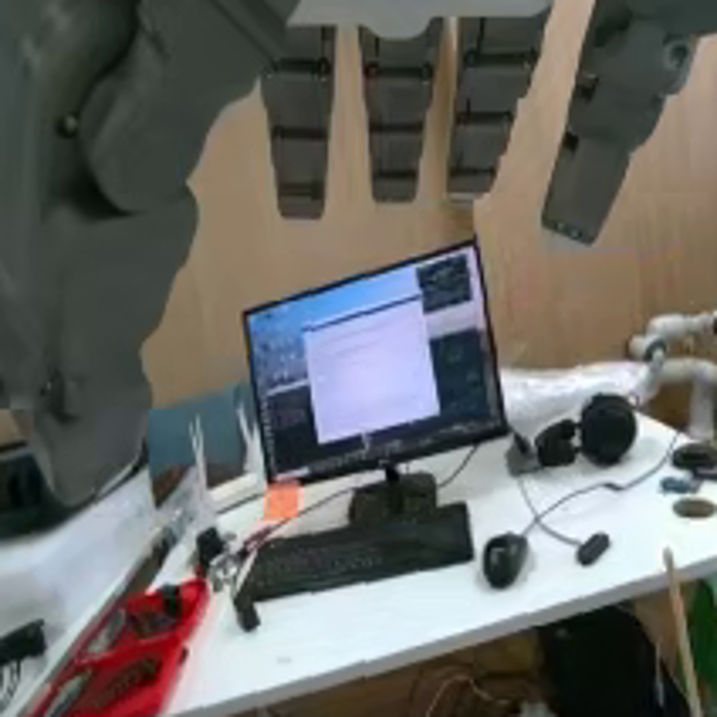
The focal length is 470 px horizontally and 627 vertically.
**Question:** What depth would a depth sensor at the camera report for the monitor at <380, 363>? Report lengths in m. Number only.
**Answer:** 1.02

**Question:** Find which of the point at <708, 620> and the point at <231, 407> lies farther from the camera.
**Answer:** point at <231, 407>

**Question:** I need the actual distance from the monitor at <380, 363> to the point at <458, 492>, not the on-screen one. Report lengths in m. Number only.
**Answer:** 0.27

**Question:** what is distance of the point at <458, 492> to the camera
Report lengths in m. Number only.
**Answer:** 1.02

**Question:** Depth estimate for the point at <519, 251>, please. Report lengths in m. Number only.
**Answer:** 2.45

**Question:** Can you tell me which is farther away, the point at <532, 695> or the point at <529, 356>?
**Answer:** point at <529, 356>

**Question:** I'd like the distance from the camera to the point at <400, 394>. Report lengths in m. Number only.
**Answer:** 1.01

